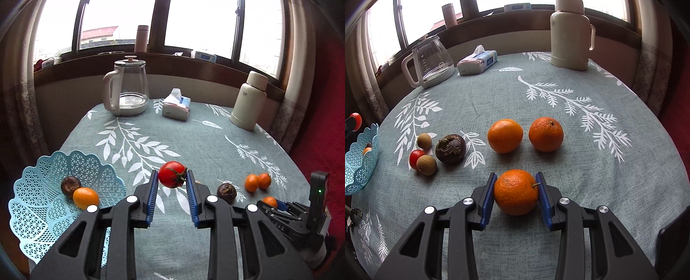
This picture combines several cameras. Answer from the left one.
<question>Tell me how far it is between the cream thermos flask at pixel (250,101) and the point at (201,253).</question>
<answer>about 516 millimetres</answer>
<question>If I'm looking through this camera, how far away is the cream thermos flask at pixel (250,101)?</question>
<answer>about 442 millimetres</answer>
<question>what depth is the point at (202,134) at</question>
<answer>about 404 millimetres</answer>
